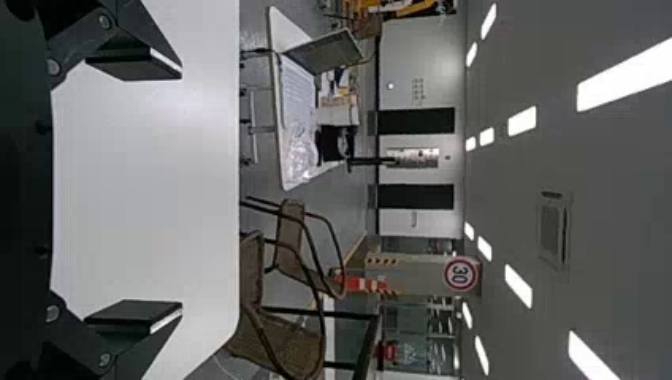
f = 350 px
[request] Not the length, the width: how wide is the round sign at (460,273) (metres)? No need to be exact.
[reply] 0.4 metres
